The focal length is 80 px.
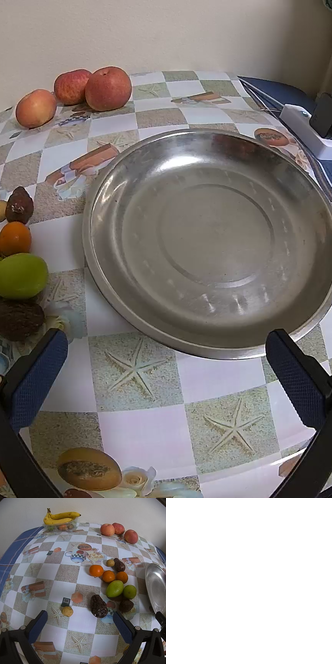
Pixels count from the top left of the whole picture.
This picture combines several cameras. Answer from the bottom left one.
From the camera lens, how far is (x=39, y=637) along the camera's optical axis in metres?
0.140

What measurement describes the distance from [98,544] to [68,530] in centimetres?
19.0

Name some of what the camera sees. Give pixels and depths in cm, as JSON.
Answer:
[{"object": "small yellow fruit", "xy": [67, 611], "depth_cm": 16.1}, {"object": "rounder dark fruit", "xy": [126, 605], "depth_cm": 15.9}, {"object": "dark wrinkled avocado", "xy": [99, 606], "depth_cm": 15.7}, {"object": "checked tablecloth", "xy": [58, 574], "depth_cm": 22.4}]

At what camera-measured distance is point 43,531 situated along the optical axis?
1.229 ft

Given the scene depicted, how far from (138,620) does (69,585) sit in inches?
8.97

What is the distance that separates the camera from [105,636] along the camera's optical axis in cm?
14.9

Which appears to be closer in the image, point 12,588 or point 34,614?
point 34,614

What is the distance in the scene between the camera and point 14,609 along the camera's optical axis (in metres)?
0.169

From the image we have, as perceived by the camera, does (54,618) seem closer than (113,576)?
Yes

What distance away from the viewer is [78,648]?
13.3 cm

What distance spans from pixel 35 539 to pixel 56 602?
37.3 centimetres

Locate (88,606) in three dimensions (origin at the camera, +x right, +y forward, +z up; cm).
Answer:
(1.4, 18.3, -6.3)

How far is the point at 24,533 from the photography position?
0.416 m

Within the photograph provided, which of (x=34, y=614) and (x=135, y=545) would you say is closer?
(x=34, y=614)

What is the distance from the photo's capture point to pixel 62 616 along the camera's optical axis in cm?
17.1

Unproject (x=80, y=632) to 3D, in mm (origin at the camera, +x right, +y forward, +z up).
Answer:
(-6, 154, -119)

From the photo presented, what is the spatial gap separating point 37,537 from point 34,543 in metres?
0.062

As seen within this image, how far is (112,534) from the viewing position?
0.308 metres
